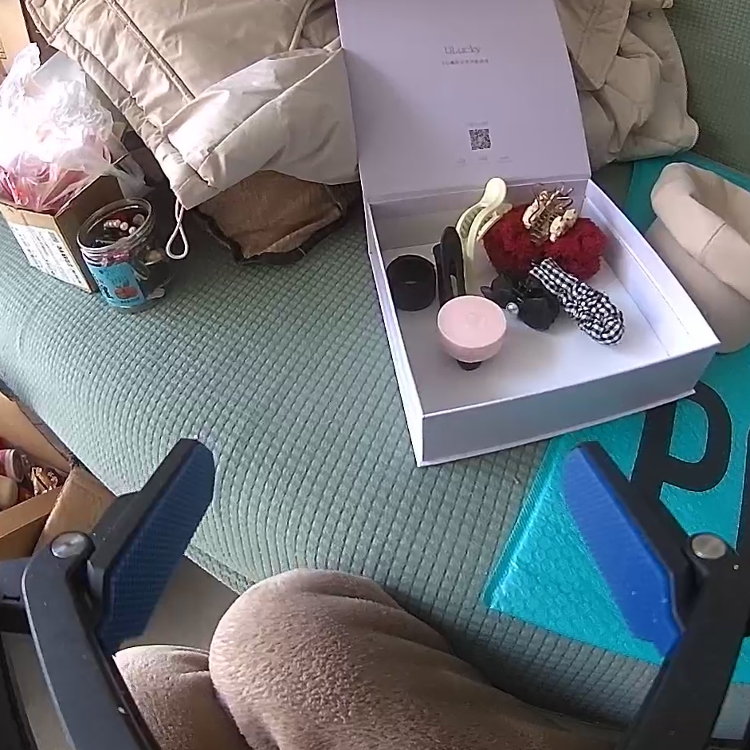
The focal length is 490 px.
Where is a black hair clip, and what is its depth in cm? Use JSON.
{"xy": [519, 294], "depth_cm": 43.7}
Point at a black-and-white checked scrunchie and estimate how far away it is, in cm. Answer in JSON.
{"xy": [581, 301], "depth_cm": 41.8}
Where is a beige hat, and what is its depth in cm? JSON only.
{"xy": [740, 261], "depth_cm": 37.5}
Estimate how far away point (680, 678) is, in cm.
4.4
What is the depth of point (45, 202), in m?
0.386
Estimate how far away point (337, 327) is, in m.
0.454
